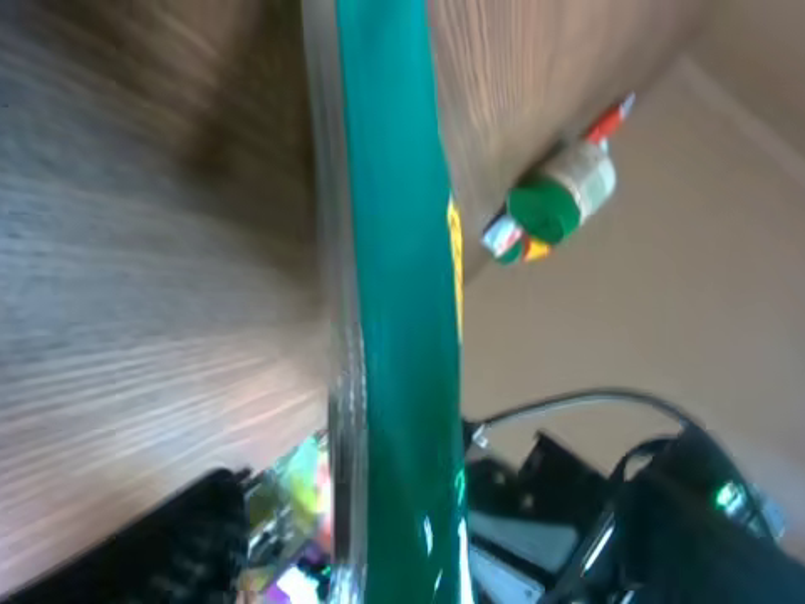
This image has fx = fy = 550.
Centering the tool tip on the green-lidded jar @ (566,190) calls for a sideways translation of 11 cm to the right.
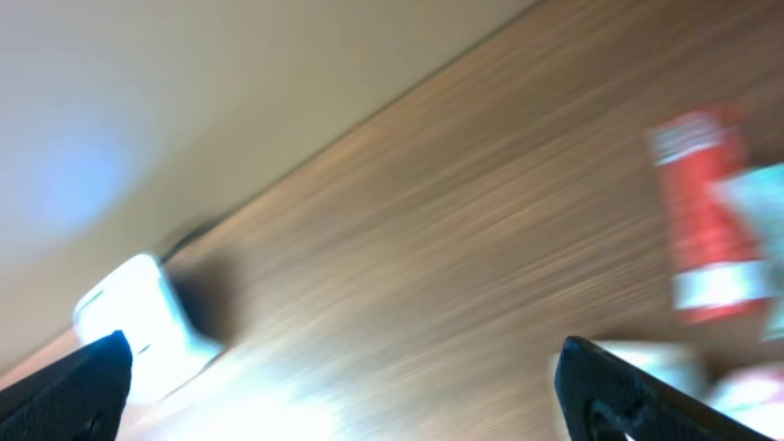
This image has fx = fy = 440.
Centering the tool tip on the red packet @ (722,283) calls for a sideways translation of 25 cm to the right.
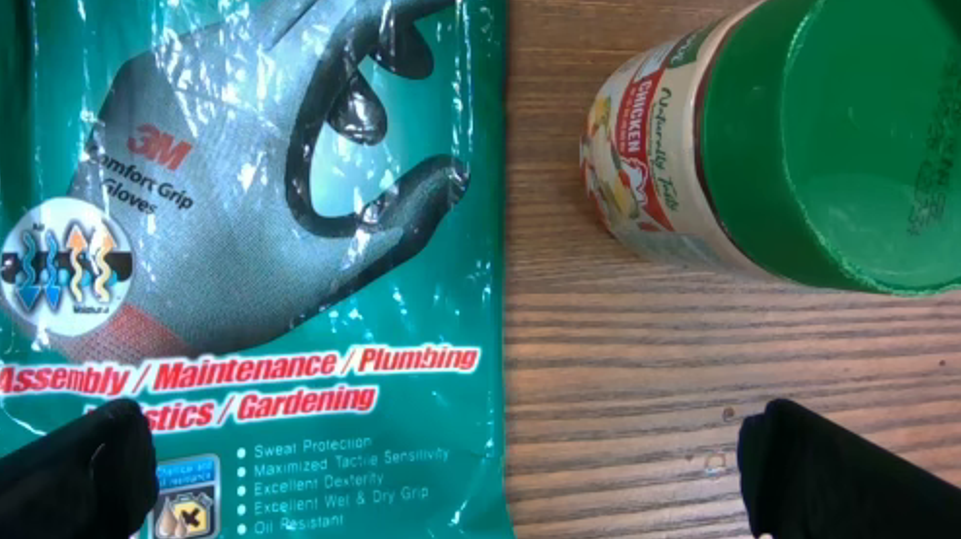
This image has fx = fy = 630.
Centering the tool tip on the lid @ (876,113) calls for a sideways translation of 8 cm to the right.
